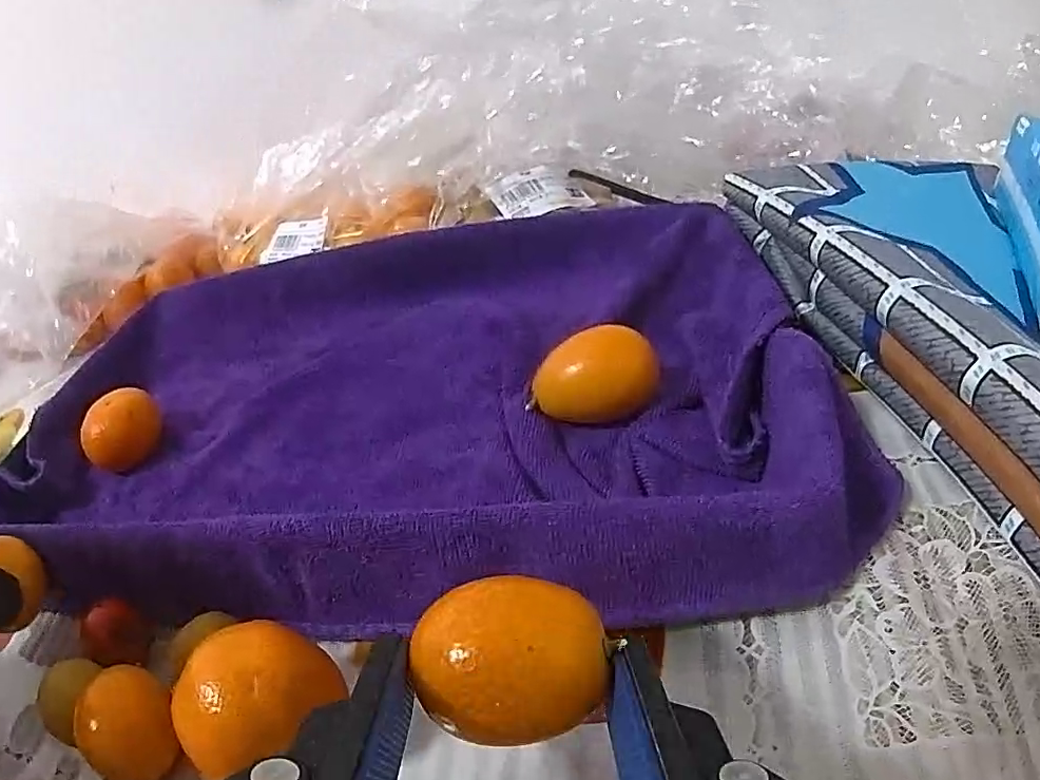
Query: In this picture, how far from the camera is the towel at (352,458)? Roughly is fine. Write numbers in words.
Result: two hundred thirty-one millimetres
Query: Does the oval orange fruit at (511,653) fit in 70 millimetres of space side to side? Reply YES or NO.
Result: YES
